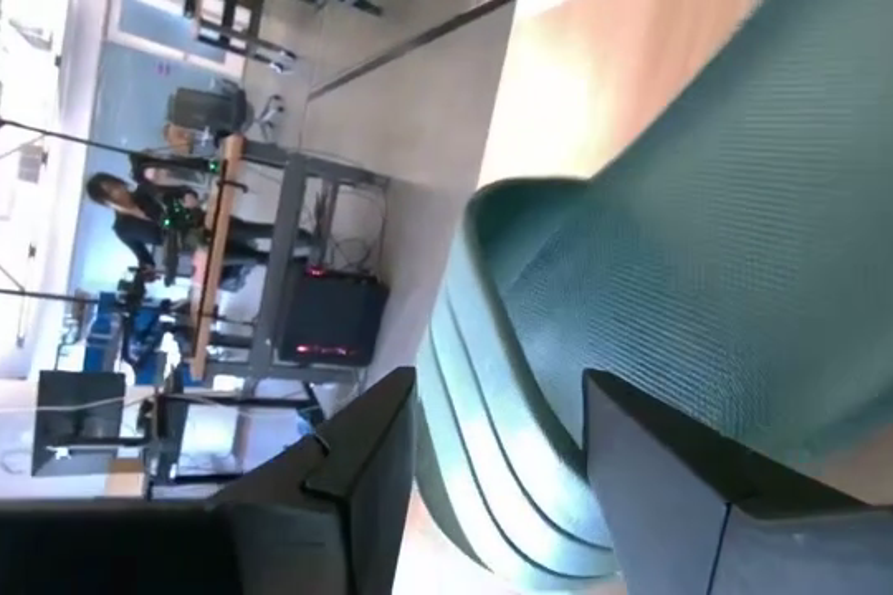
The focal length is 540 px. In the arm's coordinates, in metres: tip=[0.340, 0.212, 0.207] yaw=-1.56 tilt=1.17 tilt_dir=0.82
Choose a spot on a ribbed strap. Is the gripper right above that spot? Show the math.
Ribbed strap: at (503, 412)
Where the gripper would land: (539, 398)
Offset right in the picture ≈ -0.012 m
Offset up in the picture ≈ -0.002 m
Picture right, in the arm's axes = (cos(yaw), sin(yaw)) = (cos(-1.56), sin(-1.56)) = (0.011, -1.000)
Picture up, in the arm's axes = (-sin(yaw), cos(yaw)) = (1.000, 0.011)
Move = offset right * picture right + offset up * picture up = -0.012 * (0.011, -1.000) + (-0.002) * (1.000, 0.011) = (-0.002, 0.012) m
Goal = tip + move = (0.340, 0.212) + (-0.002, 0.012) = (0.338, 0.224) m
Distance to move = sqrt((-0.002)^2 + 0.012^2) = 0.012 m
Lined up (within 0.02 m)? 0.012 < 0.02, so yes
